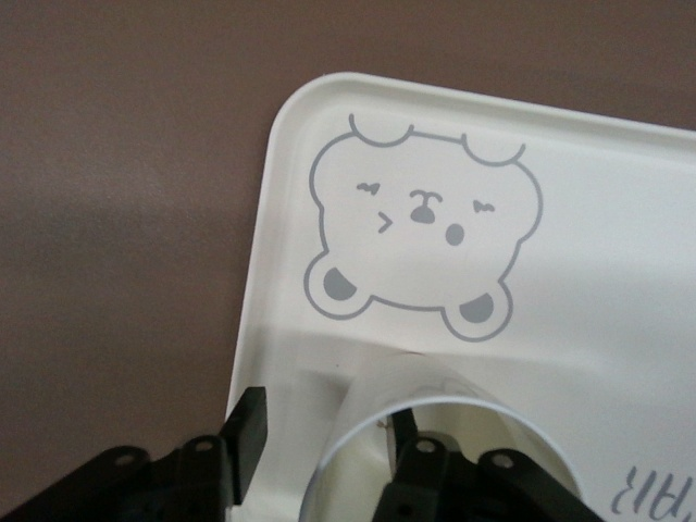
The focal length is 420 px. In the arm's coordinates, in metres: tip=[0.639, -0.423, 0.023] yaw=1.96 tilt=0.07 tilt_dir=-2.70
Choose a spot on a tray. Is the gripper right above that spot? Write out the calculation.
Tray: pixel (609, 218)
Where the gripper would land: (325, 425)
Gap right in the picture ≈ 0.126 m
Gap up in the picture ≈ 0.081 m
Picture right, in the arm's axes = (cos(yaw), sin(yaw)) = (cos(1.96), sin(1.96)) = (-0.379, 0.925)
Picture up, in the arm's axes = (-sin(yaw), cos(yaw)) = (-0.925, -0.379)
Move = gap right · picture right + gap up · picture up = 0.126 · (-0.379, 0.925) + 0.081 · (-0.925, -0.379) = (-0.123, 0.086) m
New position = tip + move = (0.639, -0.423) + (-0.123, 0.086) = (0.516, -0.337) m
Length of the move = √((-0.123)² + 0.086²) = 0.150 m
Lined up (within 0.02 m)? 0.150 ≥ 0.02, so no
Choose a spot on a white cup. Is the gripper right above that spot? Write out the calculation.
White cup: pixel (419, 393)
Where the gripper would land: (325, 425)
Gap right in the picture ≈ 0.032 m
Gap up in the picture ≈ 0.023 m
Picture right, in the arm's axes = (cos(yaw), sin(yaw)) = (cos(1.96), sin(1.96)) = (-0.379, 0.925)
Picture up, in the arm's axes = (-sin(yaw), cos(yaw)) = (-0.925, -0.379)
Move = gap right · picture right + gap up · picture up = 0.032 · (-0.379, 0.925) + 0.023 · (-0.925, -0.379) = (-0.033, 0.021) m
New position = tip + move = (0.639, -0.423) + (-0.033, 0.021) = (0.606, -0.402) m
Length of the move = √((-0.033)² + 0.021²) = 0.039 m
Lined up (within 0.02 m)? 0.039 ≥ 0.02, so no
